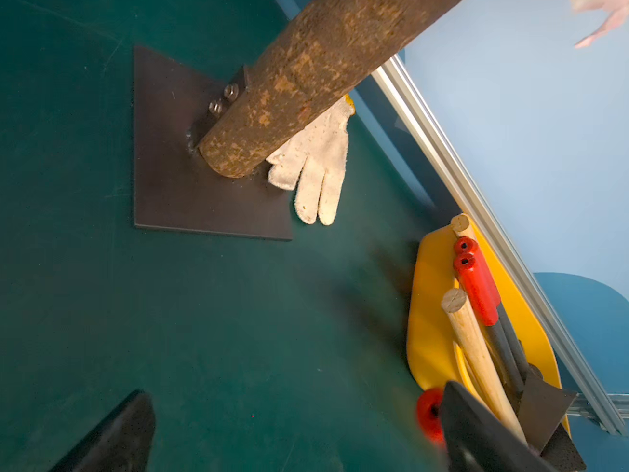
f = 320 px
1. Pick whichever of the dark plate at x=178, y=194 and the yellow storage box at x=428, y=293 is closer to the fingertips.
The dark plate
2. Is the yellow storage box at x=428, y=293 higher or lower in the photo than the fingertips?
Higher
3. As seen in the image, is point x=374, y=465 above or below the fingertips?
Below
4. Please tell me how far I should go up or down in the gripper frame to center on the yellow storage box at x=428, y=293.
Down by 16.0 cm
